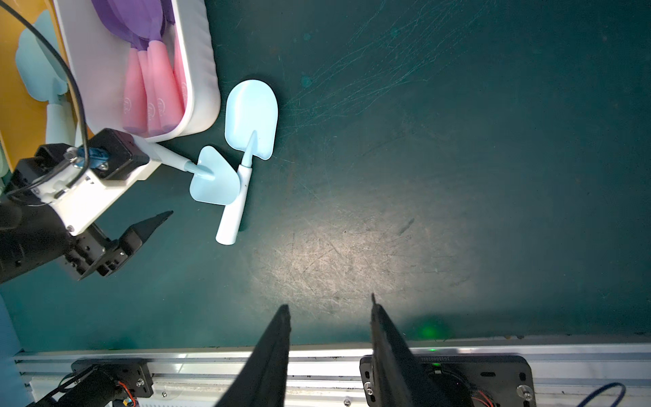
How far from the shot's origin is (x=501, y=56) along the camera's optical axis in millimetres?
225

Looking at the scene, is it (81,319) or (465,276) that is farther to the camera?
(81,319)

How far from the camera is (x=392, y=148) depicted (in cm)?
26.3

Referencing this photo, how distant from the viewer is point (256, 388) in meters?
0.057

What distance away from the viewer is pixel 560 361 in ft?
0.844

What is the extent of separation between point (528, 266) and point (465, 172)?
11.9cm

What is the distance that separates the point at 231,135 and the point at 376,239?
0.224m

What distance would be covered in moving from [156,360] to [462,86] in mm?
621

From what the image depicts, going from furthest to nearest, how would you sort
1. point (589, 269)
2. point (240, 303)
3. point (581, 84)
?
point (240, 303) > point (589, 269) > point (581, 84)

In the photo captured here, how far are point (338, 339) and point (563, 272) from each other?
0.895 ft

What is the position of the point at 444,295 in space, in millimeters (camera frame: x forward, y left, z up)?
(277, -144, -115)

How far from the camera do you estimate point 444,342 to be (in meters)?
0.287

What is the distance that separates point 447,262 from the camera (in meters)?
0.270

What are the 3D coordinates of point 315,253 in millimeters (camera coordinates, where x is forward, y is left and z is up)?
(308, 12, -74)

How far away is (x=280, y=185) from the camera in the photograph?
0.304 metres

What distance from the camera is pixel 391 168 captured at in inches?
10.50

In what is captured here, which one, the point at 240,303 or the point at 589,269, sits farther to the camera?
the point at 240,303

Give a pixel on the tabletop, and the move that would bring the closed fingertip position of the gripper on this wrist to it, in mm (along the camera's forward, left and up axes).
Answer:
[335, 253], offset (207, -13, -23)
